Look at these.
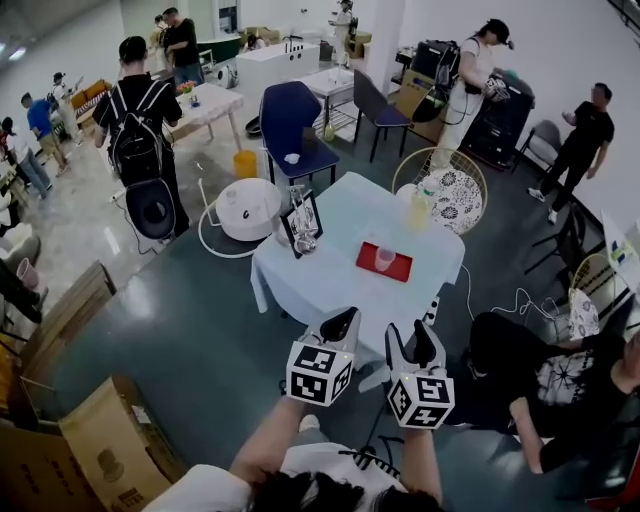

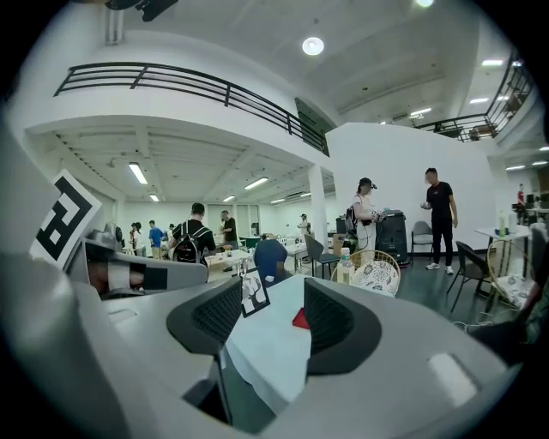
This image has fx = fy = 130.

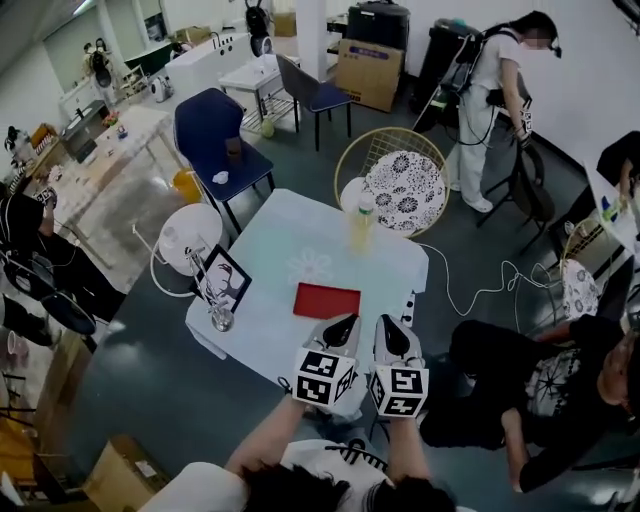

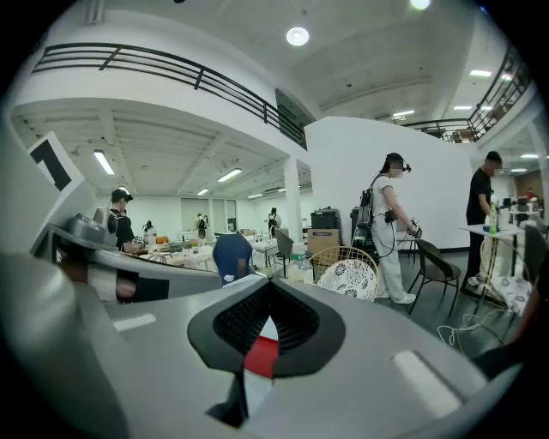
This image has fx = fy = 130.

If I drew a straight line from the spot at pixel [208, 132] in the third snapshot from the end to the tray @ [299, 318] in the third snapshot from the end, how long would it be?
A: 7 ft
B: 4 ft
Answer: A
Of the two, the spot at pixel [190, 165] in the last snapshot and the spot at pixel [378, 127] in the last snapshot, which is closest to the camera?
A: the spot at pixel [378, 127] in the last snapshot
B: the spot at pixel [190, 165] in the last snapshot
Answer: A
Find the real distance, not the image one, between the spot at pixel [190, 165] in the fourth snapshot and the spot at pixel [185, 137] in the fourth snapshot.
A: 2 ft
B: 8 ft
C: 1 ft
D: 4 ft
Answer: D
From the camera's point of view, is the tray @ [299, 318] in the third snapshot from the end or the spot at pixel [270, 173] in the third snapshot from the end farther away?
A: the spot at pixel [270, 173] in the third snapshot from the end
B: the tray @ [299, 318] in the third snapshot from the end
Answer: A
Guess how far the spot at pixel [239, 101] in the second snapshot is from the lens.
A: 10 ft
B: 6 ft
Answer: B
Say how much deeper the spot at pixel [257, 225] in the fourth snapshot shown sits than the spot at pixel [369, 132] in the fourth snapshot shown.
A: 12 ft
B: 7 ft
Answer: A
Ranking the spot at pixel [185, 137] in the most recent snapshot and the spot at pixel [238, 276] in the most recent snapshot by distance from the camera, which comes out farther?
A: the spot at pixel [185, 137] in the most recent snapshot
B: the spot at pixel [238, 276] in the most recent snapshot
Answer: A
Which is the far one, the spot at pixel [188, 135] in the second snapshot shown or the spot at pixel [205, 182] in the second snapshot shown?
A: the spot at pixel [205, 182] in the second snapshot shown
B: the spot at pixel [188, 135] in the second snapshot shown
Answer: A
